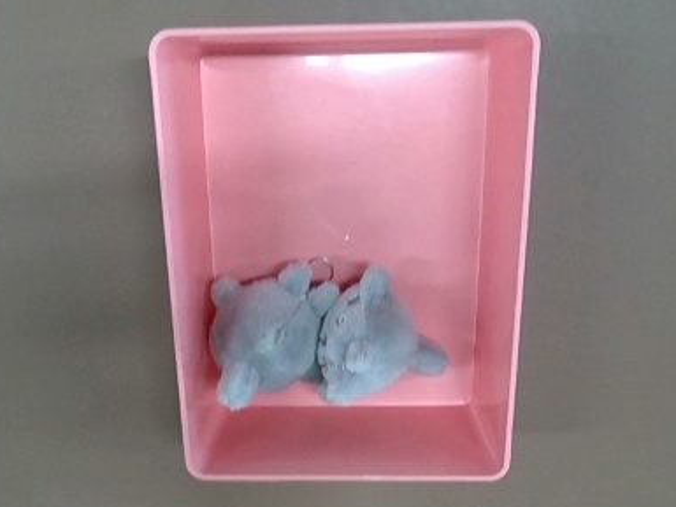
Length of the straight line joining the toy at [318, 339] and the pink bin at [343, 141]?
6.1 in
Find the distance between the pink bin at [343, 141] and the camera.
21.0 in
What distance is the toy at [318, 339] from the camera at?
20.9 in
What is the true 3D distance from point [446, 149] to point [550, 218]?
4.0 in
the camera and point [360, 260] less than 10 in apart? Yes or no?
No
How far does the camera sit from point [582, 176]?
21.2 in
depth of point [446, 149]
21.0 in
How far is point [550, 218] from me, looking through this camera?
21.6 in
